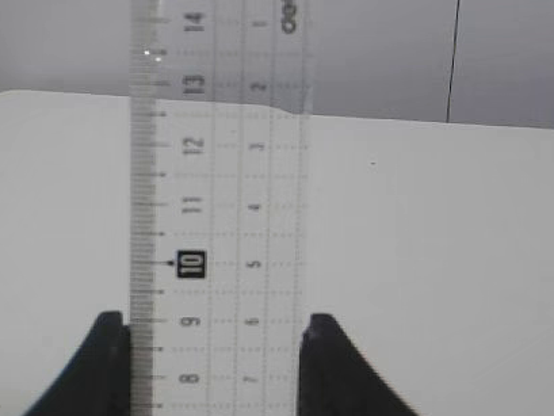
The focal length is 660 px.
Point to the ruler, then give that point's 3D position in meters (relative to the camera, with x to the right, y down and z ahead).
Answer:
(218, 161), at (-0.009, -0.007, 0.107)

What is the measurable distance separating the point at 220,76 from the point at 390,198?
0.513 metres

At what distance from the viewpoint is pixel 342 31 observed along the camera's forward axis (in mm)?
854

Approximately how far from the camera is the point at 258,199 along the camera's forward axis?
0.356 feet

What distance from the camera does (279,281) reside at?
11.2cm

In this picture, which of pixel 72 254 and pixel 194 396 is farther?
pixel 72 254

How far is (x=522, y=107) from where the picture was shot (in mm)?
848

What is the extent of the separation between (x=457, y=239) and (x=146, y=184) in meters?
0.463

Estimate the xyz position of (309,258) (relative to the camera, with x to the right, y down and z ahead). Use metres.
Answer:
(0.025, 0.039, 0.521)

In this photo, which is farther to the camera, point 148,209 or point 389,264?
point 389,264

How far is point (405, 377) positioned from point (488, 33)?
21.51 inches

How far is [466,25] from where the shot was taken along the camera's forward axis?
81.7cm

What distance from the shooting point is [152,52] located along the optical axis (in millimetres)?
103

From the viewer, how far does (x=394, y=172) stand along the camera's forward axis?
65.5 cm

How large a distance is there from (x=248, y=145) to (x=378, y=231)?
1.498 feet

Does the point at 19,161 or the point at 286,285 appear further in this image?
the point at 19,161

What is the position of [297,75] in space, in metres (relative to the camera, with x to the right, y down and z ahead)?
(0.003, -0.021, 0.106)

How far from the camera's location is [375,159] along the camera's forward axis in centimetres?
68.7
